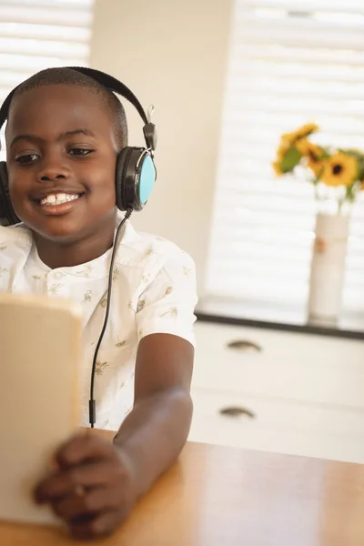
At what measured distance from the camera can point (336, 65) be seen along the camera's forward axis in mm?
2568

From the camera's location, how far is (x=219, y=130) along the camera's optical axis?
2.53 meters

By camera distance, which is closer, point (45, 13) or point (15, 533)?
point (15, 533)

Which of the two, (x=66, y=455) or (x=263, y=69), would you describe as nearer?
(x=66, y=455)

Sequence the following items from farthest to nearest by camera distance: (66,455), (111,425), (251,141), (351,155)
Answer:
1. (251,141)
2. (351,155)
3. (111,425)
4. (66,455)

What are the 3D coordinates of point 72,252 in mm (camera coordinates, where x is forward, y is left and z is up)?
(1161, 169, 32)

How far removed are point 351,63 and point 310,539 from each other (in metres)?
2.23

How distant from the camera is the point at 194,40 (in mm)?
2500

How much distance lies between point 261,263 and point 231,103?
57 cm

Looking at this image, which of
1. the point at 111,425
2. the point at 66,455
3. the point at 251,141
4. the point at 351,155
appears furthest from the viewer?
the point at 251,141

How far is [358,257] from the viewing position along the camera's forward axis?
8.57 ft

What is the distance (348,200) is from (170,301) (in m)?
1.40

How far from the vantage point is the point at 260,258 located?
266cm

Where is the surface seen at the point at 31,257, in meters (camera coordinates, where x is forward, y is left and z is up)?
(1.20, 0.24, 0.03)

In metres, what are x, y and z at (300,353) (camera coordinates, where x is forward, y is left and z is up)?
(2.23, -0.35, -0.24)

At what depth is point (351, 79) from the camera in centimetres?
256

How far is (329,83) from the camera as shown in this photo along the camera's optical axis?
258 cm

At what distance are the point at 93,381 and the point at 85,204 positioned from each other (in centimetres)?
26

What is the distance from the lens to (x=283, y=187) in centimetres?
263

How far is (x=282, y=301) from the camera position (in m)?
2.64

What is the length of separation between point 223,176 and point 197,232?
24 cm

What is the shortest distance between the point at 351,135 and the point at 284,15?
47 centimetres
